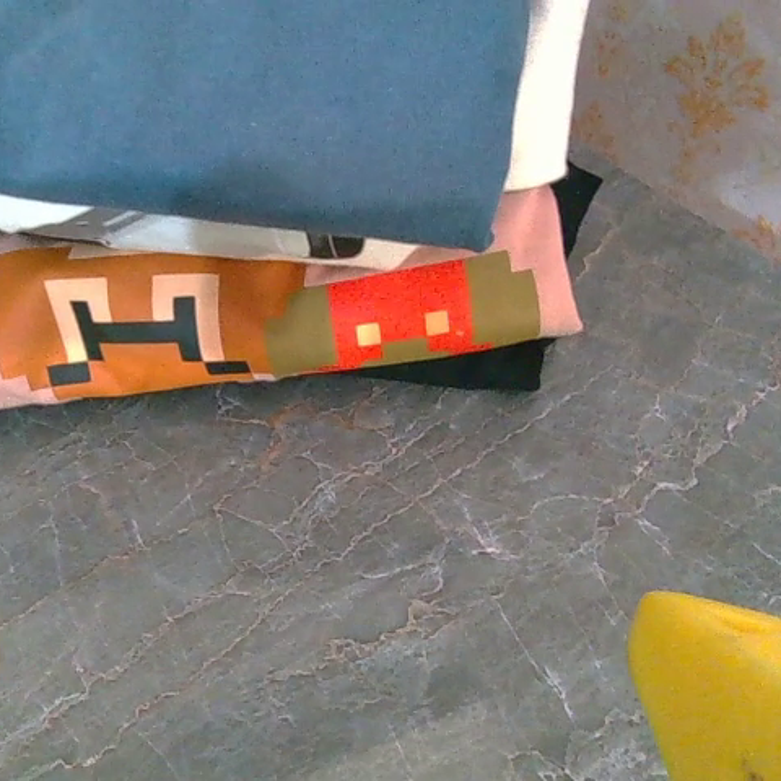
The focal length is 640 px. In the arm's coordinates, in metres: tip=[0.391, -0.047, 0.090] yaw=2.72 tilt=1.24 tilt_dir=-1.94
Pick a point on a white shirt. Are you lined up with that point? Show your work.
White shirt: pixel (544, 114)
Going straight down, the gripper lands at: (354, 766)
Error right in the picture ≈ 0.069 m
Error up in the picture ≈ 0.144 m
Picture right, in the arm's axes = (cos(yaw), sin(yaw)) = (cos(2.72), sin(2.72)) = (-0.912, 0.409)
Picture up, in the arm's axes = (-sin(yaw), cos(yaw)) = (-0.409, -0.912)
Move = error right × picture right + error up × picture up = 0.069 × (-0.912, 0.409) + 0.144 × (-0.409, -0.912) = (-0.122, -0.103) m
New position = tip + move = (0.391, -0.047) + (-0.122, -0.103) = (0.269, -0.150) m
Distance to move = √((-0.122)² + (-0.103)²) = 0.160 m
Lined up (within 0.02 m)? 0.160 ≥ 0.02, so no
